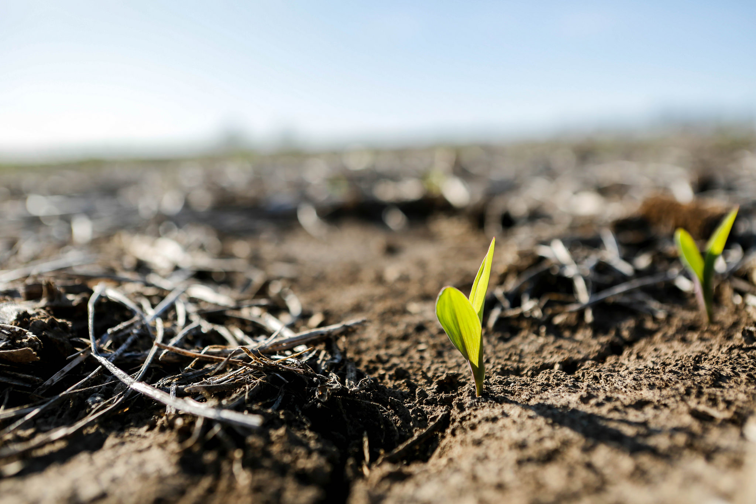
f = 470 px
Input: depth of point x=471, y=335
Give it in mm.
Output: 174 mm
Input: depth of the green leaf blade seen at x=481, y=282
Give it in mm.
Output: 171 mm
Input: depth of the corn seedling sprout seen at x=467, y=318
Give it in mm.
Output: 170 mm
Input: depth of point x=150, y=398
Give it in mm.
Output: 178 mm
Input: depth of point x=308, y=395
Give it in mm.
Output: 183 mm
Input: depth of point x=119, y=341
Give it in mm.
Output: 207 mm
